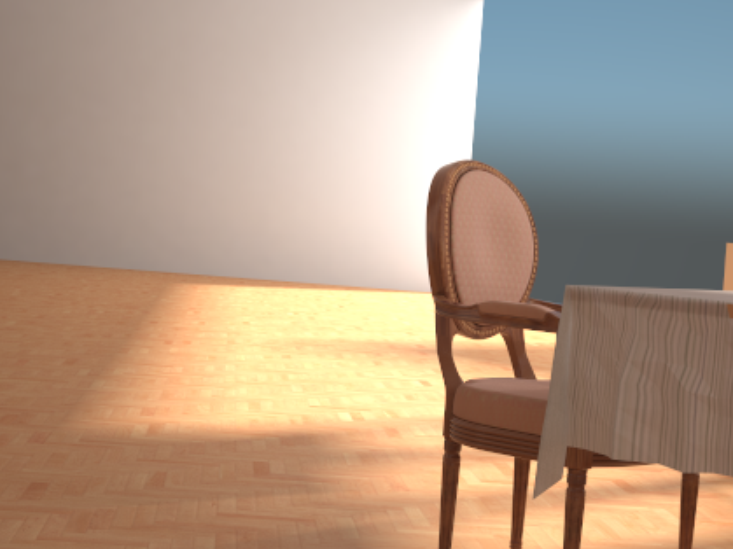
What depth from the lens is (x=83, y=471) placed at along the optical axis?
14.5 ft

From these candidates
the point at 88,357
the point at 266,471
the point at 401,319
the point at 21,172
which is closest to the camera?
the point at 266,471

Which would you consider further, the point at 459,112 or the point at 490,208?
the point at 459,112

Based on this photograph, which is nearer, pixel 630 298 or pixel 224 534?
pixel 630 298

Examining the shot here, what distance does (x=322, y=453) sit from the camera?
5098mm

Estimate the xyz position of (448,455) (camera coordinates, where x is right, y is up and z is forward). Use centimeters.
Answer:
(18, -40, 346)

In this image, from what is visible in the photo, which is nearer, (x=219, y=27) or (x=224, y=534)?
(x=224, y=534)

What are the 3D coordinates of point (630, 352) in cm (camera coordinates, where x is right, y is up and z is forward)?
(48, -14, 287)

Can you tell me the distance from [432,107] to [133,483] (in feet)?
45.3

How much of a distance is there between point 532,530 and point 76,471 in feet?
4.24

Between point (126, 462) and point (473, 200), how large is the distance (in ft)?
5.28

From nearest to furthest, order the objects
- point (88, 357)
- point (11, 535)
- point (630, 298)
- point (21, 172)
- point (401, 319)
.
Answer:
1. point (630, 298)
2. point (11, 535)
3. point (88, 357)
4. point (401, 319)
5. point (21, 172)

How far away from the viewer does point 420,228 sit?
1784cm

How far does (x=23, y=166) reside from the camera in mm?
17424

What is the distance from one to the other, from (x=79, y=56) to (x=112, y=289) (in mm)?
4914

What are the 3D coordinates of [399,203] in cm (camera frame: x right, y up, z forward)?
(38, 82, 1781)

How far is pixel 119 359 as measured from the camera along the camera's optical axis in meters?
7.56

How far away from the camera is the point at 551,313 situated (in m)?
3.18

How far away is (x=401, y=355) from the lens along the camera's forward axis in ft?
29.7

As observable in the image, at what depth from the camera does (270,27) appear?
693 inches

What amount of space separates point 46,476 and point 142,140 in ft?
44.3

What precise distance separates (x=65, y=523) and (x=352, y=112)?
46.7 ft

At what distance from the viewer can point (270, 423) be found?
5705mm
